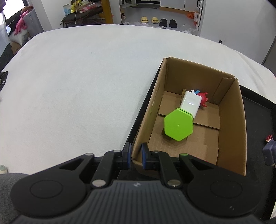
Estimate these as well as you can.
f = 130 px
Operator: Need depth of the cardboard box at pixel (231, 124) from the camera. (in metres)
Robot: Roughly 0.179 metres.
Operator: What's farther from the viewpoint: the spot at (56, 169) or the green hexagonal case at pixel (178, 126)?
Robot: The green hexagonal case at pixel (178, 126) is deeper.
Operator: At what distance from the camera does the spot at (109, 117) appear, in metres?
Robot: Around 0.272 metres.
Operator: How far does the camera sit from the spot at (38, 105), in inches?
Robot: Roughly 12.2 inches from the viewpoint.
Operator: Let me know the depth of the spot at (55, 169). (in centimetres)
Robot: Estimated at 6.4 centimetres.
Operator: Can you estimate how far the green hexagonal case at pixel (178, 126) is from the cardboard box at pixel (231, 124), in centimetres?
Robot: About 9.9 centimetres.
